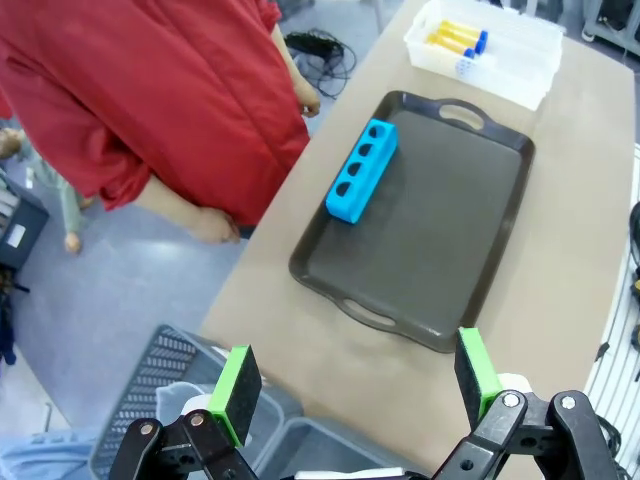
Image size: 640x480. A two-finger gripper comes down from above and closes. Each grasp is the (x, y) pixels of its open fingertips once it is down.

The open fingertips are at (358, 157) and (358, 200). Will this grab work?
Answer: No

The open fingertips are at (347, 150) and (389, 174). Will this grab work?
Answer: Yes

